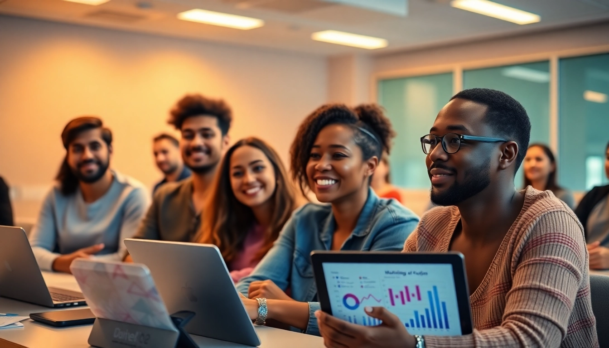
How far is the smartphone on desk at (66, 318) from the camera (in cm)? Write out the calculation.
Edge pixels: (31, 318), (92, 313)
Actual span ≈ 17.4 cm
Span in pixels = √((92 − 31)² + (318 − 313)²) = 61 px
Focal length ≈ 640 px
Depth = focal length × actual span / span in pixels = 640 × 17.4 / 61 = 182.6 cm
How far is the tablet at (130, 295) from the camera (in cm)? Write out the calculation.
Edge pixels: (72, 262), (175, 331)
Actual span ≈ 27.6 cm
Span in pixels = √((175 − 72)² + (331 − 262)²) = 124 px
Depth = focal length × actual span / span in pixels = 640 × 27.6 / 124 = 142.5 cm
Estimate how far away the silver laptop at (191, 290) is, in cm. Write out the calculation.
Edge pixels: (124, 240), (260, 343)
Actual span ≈ 40.6 cm
Span in pixels = √((260 − 124)² + (343 − 240)²) = 171 px
Depth = focal length × actual span / span in pixels = 640 × 40.6 / 171 = 152.0 cm
